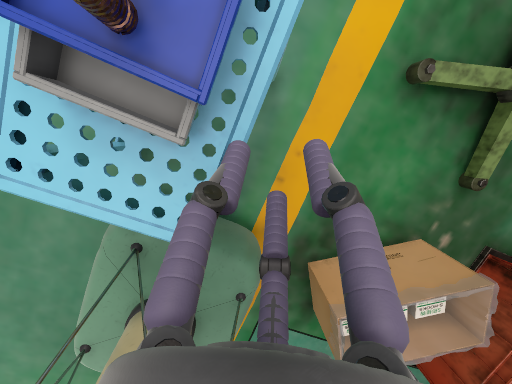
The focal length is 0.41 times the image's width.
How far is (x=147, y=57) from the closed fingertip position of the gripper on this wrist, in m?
0.146

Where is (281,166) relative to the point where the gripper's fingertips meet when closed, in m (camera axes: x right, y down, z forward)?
(0.070, -0.074, 0.579)

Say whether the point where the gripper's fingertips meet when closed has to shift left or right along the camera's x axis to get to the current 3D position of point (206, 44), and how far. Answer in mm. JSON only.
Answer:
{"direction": "left", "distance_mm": 51}

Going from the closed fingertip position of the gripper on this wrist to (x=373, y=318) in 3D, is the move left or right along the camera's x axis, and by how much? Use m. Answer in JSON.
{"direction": "right", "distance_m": 0.016}

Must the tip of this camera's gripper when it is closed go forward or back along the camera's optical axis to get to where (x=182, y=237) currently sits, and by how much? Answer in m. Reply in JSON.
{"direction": "back", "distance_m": 0.056}

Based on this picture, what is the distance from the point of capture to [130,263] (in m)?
0.540

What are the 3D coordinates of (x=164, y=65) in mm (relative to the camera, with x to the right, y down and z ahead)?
(-73, -102, 178)

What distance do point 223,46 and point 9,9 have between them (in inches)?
5.46

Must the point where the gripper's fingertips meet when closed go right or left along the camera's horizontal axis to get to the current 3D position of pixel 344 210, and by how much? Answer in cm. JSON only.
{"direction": "right", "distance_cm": 1.9}

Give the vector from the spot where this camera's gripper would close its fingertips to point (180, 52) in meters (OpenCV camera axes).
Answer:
(-0.072, -0.104, 0.048)

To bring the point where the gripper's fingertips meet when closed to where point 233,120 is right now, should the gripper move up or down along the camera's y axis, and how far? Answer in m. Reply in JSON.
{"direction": "up", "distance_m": 0.069}

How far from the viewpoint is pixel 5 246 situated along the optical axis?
0.699 m

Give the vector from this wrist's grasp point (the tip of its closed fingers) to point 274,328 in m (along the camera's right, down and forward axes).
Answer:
(-0.004, 0.066, -0.034)

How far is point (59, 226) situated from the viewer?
0.697m

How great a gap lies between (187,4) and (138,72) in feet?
0.213

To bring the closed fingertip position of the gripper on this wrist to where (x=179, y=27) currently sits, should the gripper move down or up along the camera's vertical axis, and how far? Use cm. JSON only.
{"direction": "up", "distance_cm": 12.0}

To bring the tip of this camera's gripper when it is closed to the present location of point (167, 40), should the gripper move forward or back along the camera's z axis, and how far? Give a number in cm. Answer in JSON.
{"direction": "forward", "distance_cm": 4.4}

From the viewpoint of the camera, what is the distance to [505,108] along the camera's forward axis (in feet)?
2.176

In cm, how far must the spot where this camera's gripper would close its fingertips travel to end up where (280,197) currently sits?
2.0

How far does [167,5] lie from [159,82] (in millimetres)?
60
